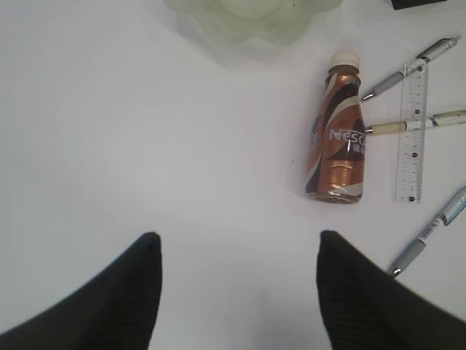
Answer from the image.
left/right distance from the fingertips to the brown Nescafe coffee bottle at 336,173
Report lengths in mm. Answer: Right 97 millimetres
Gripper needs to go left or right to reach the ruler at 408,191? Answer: Right
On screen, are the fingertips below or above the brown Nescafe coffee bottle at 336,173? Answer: Below
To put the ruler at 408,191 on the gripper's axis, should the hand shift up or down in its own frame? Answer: Down
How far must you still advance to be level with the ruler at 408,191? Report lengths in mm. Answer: 267 millimetres
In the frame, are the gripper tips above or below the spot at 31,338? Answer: Above
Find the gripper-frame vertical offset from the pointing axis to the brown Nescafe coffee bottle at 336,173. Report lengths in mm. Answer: Down 63 millimetres
